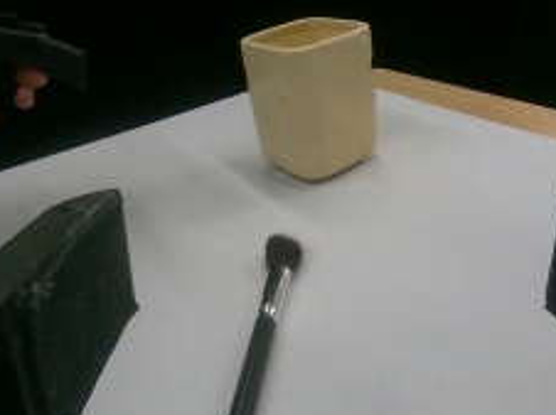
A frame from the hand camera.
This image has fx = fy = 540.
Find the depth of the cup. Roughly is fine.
38 cm
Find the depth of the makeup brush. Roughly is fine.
34 cm
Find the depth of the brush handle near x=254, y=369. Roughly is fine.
26 cm
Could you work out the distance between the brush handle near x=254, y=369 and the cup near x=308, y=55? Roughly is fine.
23 cm
